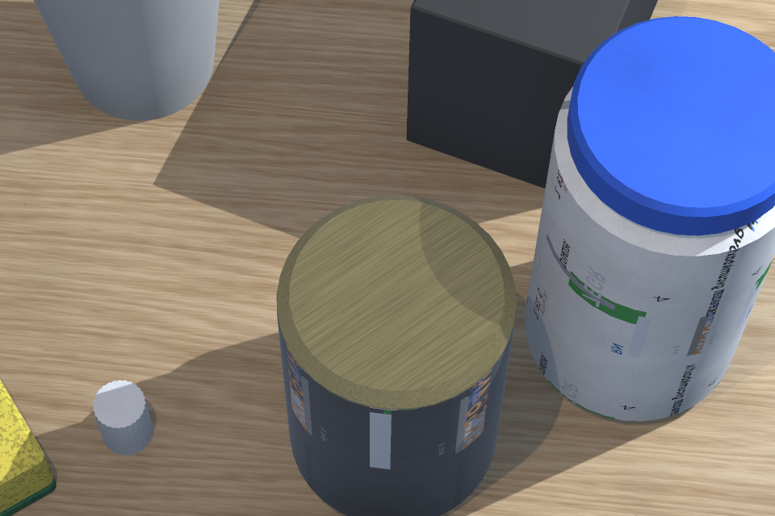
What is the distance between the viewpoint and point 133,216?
692 millimetres

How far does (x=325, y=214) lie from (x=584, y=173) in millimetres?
175

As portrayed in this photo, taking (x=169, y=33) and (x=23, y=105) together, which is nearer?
(x=169, y=33)

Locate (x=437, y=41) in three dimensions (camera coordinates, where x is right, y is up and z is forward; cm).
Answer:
(1.8, 7.7, 64.3)

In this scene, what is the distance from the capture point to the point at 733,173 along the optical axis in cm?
52.8

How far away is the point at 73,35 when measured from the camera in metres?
0.656

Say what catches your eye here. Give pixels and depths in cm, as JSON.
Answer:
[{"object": "can", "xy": [395, 355], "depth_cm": 54.3}, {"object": "cap", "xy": [123, 418], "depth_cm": 62.5}]

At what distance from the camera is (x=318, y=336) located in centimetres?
54.6

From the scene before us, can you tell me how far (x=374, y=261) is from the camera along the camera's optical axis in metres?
0.558

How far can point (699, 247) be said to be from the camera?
53.7 centimetres

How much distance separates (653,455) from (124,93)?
24.1 centimetres

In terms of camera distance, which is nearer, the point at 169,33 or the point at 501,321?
the point at 501,321

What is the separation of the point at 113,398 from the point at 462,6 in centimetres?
18.3

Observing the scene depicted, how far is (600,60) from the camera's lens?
0.546 m

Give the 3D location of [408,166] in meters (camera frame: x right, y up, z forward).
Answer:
(0.008, 0.036, 0.703)

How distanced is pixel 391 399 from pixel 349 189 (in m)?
0.175

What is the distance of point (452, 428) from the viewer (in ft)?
1.849

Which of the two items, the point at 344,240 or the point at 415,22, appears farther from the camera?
the point at 415,22
